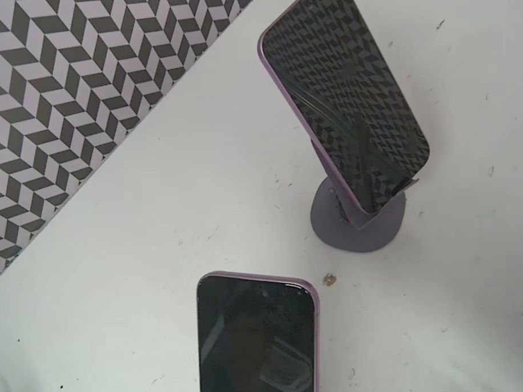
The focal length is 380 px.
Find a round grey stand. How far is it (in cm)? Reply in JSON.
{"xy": [335, 231], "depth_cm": 35.0}
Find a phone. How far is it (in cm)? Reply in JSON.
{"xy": [255, 312], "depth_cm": 21.2}
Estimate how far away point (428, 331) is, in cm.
29.4
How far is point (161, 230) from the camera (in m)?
0.422
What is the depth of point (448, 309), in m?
0.296
